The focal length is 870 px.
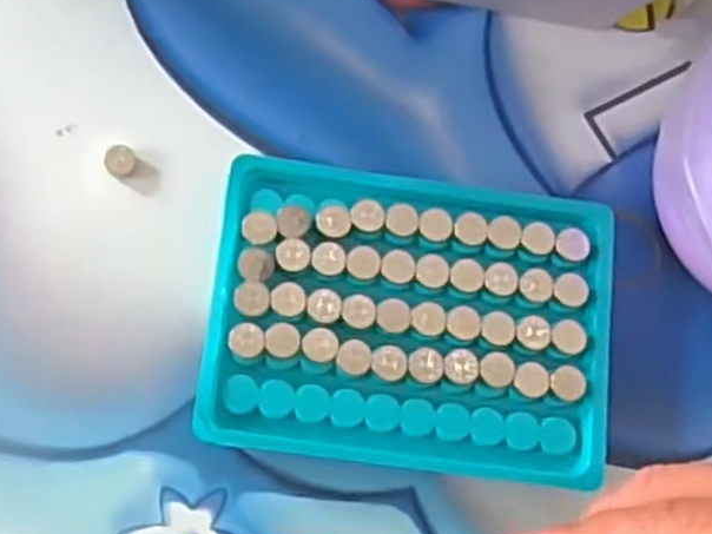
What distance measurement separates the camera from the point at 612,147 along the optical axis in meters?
0.34

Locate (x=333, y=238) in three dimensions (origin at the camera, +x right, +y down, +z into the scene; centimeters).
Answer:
(-0.8, -0.9, 29.0)

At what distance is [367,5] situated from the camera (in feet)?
1.08

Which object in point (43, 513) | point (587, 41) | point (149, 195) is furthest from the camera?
point (587, 41)

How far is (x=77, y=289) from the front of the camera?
29.5 centimetres

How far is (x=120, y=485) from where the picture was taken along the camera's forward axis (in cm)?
28.3

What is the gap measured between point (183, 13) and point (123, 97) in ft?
0.13

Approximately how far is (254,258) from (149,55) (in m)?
0.09

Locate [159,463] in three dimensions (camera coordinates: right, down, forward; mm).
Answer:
(-65, 65, 288)

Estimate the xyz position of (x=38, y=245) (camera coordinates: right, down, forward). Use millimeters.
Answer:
(-110, -7, 294)

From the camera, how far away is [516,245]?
0.982 feet

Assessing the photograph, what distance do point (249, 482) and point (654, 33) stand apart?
229 millimetres

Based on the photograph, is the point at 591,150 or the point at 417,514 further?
the point at 591,150

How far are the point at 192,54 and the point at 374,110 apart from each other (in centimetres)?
7.0

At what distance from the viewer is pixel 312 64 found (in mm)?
323

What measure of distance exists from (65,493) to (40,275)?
0.07 m

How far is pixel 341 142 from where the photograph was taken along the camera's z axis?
1.046 feet

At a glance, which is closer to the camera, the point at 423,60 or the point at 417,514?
the point at 417,514

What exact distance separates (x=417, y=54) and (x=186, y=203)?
105mm

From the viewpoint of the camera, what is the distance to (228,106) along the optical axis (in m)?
0.32

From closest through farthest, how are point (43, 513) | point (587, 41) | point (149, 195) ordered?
point (43, 513) < point (149, 195) < point (587, 41)

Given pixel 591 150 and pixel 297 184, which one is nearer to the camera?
pixel 297 184

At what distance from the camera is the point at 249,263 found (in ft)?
0.93
